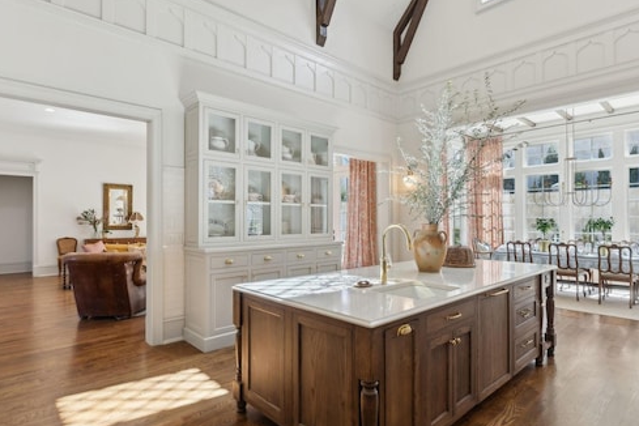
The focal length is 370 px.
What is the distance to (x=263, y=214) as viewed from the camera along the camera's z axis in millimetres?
4123

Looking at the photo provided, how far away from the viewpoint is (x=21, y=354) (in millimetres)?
3362

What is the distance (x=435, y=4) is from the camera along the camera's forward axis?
605cm

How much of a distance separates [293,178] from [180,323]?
2.00 meters

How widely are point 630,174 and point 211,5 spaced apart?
7.59 metres

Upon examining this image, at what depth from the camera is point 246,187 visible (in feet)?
12.9

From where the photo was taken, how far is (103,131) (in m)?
8.40

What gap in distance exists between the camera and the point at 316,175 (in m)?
4.59

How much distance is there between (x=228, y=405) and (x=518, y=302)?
7.10 ft

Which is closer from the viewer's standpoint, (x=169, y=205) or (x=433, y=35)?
(x=169, y=205)

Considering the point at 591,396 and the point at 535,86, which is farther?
the point at 535,86

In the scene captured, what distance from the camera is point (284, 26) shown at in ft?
15.9

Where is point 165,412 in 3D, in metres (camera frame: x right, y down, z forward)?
(-0.99, 1.29, 2.36)

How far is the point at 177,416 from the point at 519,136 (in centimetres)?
817

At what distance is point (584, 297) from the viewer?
568cm

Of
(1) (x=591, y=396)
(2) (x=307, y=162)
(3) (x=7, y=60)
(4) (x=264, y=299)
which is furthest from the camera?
(2) (x=307, y=162)

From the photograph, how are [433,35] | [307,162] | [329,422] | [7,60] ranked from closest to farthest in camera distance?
1. [329,422]
2. [7,60]
3. [307,162]
4. [433,35]

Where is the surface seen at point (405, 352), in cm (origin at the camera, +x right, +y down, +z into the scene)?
(40, 65, 168)

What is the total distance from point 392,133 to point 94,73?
4.46 m

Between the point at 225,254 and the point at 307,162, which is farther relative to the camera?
the point at 307,162

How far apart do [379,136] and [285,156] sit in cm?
239

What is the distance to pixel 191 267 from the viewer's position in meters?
3.78

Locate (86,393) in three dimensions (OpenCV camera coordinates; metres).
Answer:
(-1.65, 1.29, 2.61)
